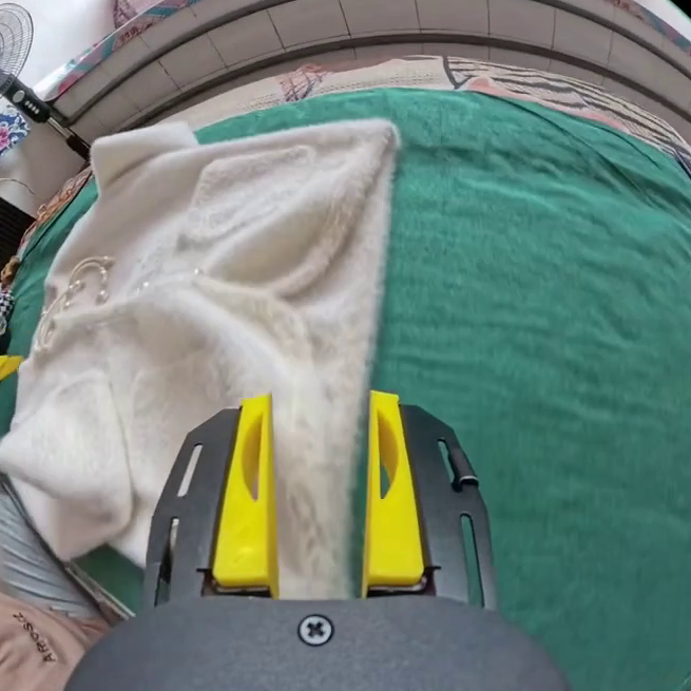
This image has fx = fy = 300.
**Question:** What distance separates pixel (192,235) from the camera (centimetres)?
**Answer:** 34.4 centimetres

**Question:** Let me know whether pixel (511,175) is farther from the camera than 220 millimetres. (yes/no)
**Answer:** yes

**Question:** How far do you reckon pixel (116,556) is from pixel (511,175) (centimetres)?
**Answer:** 66.6 centimetres

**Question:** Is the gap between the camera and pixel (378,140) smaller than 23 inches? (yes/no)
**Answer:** yes

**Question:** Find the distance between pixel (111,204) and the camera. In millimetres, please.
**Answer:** 399 millimetres

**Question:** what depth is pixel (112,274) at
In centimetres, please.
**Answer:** 38.2 centimetres

